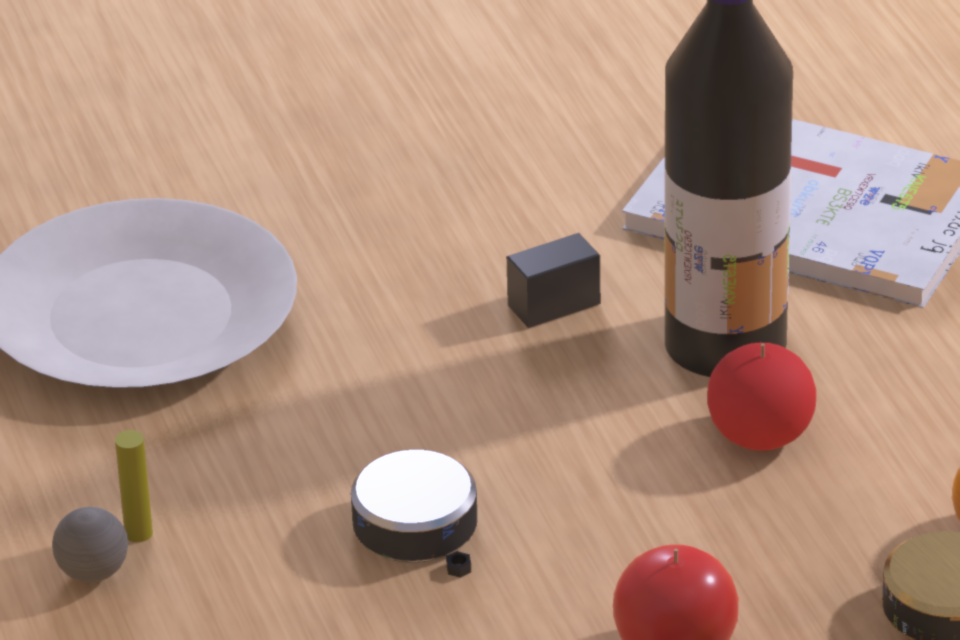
> Could you estimate how far the surface at <752, 233> is from the camera?
2.83 m
> what is distance of the ball at <89, 544> to the camera
2.71 m
> In this photo, does the block at <553, 280> lie less than 1.7 m from the point the shot was taken from? (Y/N)
N
